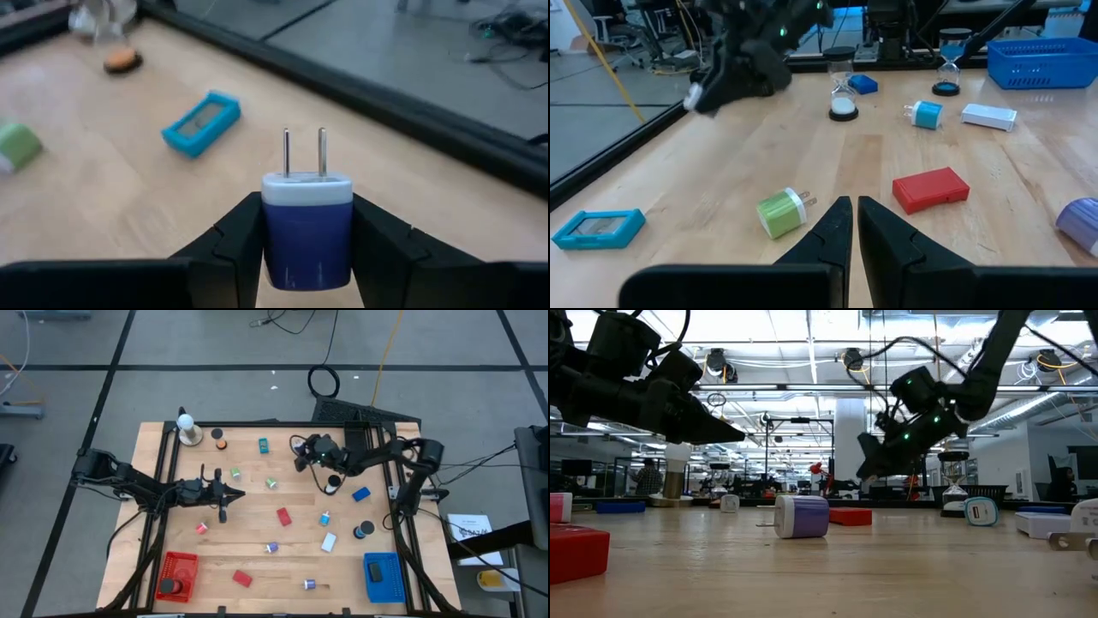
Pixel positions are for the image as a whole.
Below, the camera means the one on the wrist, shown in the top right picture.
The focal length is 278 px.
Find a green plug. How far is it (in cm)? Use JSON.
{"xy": [780, 212], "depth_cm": 22.8}
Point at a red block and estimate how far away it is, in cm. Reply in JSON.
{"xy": [931, 188], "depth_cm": 25.4}
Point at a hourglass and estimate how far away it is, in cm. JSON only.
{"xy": [843, 89], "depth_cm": 41.4}
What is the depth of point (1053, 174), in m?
0.278
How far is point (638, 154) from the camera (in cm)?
38.9
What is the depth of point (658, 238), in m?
0.251
